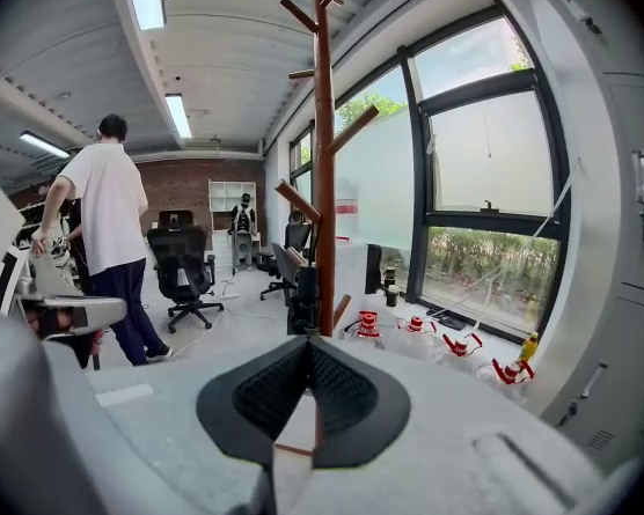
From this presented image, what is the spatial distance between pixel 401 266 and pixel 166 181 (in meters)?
4.674

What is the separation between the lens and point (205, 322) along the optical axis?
1.475 metres

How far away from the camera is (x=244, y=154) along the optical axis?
131.22 inches

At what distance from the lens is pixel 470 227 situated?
3.067 feet

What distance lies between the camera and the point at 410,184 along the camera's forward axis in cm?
127.8

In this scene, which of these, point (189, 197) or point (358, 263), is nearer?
point (358, 263)

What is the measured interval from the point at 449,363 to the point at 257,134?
14.390 ft

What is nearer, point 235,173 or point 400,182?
point 400,182

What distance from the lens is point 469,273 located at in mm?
1019

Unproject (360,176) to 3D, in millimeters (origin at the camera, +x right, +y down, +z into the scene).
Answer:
(418, -858, 1743)

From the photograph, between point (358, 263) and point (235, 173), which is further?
point (235, 173)

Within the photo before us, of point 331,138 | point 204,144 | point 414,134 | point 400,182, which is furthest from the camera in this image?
point 204,144

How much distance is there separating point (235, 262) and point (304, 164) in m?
2.301

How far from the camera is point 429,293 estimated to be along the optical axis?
130.7cm

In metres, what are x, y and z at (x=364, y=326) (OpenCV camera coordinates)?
(0.230, 0.376, 0.907)

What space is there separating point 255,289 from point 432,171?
2.548 meters

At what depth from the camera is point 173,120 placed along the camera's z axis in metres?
1.678

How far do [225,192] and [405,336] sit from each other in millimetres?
4056

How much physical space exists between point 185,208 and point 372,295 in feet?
13.427

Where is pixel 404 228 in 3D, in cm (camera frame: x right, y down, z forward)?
(70.4, -24.2, 141.1)

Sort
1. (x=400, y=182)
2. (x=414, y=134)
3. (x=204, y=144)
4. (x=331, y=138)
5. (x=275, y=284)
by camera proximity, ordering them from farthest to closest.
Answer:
1. (x=204, y=144)
2. (x=275, y=284)
3. (x=400, y=182)
4. (x=414, y=134)
5. (x=331, y=138)

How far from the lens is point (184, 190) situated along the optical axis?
3.091 m

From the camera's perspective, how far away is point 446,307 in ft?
3.727
